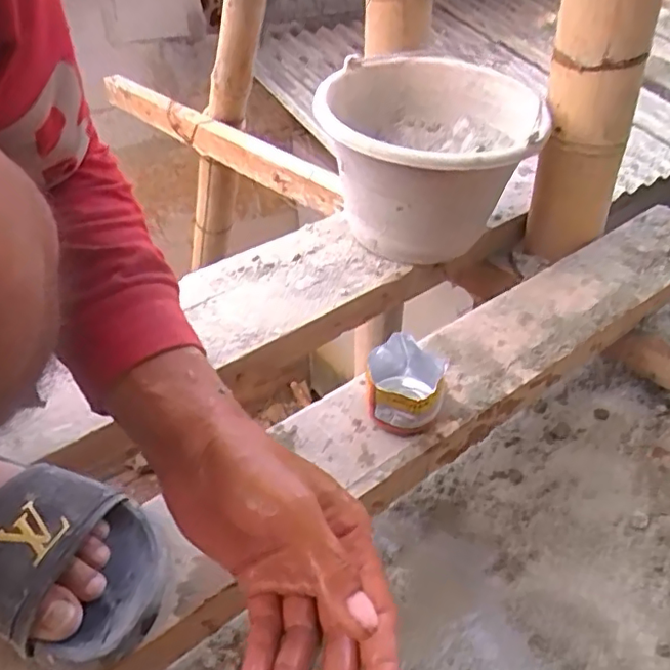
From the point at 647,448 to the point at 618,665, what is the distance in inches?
9.57

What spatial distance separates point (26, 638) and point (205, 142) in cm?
91.6

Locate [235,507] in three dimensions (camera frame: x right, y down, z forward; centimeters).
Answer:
(-4.8, 8.2, 28.9)

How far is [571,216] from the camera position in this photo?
0.77 metres

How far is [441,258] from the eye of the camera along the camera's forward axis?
661mm

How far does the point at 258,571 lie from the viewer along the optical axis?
0.33 m

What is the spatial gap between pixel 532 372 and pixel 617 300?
5.84 inches

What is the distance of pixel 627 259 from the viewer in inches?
26.28

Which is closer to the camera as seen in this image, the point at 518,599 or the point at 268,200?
the point at 518,599

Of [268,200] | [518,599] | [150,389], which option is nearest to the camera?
[150,389]

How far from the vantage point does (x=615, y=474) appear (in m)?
0.64

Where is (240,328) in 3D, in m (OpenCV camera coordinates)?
(-0.098, -0.007, 0.625)

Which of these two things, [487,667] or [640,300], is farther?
[640,300]

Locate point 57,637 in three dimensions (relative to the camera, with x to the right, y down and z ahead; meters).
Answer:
(-0.171, 0.187, 0.376)

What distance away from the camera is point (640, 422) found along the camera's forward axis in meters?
0.69

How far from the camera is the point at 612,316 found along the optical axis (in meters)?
0.61

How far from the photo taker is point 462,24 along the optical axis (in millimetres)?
1814

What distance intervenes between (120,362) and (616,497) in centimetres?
51.7

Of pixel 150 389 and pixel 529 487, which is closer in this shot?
pixel 150 389

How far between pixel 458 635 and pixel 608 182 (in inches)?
19.47

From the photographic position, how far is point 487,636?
509 mm

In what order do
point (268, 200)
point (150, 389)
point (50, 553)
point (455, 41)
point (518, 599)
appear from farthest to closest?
point (268, 200)
point (455, 41)
point (518, 599)
point (50, 553)
point (150, 389)

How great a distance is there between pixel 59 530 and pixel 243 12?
2.784 ft
